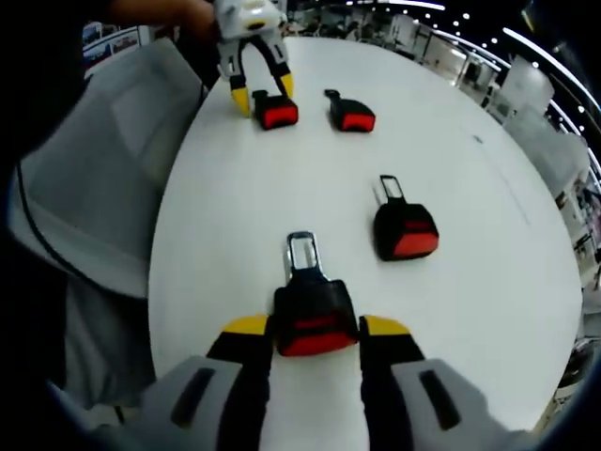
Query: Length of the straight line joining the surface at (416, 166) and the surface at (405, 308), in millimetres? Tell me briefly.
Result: The straight-line distance between the surface at (416, 166) and the surface at (405, 308) is 176 mm.
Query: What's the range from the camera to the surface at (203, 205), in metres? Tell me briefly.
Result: The depth of the surface at (203, 205) is 0.171 m.
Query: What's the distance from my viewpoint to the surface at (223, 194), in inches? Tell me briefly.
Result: Looking through the camera, the surface at (223, 194) is about 7.0 in away.
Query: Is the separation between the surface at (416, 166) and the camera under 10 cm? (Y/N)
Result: N
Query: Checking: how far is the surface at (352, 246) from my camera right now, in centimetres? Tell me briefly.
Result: From the lens, the surface at (352, 246) is about 15.9 cm away.
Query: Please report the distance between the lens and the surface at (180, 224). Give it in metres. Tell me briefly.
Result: Measured from the camera, the surface at (180, 224) is 0.160 m away.
